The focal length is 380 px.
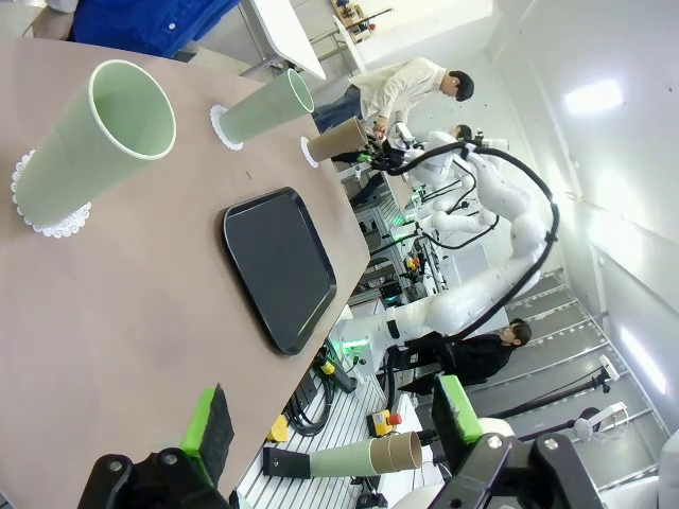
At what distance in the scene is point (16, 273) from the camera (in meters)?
0.24

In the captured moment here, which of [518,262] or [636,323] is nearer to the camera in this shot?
[518,262]

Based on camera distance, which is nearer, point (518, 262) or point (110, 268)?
point (110, 268)

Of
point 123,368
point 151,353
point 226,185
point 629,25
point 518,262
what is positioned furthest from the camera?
point 629,25

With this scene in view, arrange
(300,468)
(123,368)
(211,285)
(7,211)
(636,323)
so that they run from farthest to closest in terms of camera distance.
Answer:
(636,323) → (300,468) → (211,285) → (123,368) → (7,211)

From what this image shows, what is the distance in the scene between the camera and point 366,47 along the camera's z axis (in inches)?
150.76

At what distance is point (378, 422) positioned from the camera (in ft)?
3.77

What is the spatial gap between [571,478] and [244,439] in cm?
44.6

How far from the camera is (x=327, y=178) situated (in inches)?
42.96

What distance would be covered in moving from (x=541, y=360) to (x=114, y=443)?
4715mm

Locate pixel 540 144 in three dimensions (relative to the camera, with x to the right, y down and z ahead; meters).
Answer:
(2.552, -1.456, 4.260)

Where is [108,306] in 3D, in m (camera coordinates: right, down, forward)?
(-0.229, 0.047, 0.334)

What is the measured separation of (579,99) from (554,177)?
4.631ft

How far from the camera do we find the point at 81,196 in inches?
10.00

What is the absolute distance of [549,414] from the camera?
125.39 inches

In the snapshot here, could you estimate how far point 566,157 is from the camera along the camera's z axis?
3.71 meters

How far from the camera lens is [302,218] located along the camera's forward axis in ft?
2.73

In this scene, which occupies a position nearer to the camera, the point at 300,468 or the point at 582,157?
the point at 300,468

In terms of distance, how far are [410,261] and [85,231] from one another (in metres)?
2.52

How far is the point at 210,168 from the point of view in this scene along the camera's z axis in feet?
1.89

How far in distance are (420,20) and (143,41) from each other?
3.98m

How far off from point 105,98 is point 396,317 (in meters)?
0.98

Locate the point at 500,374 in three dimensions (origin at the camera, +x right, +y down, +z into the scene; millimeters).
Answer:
(1926, 1372, 4178)
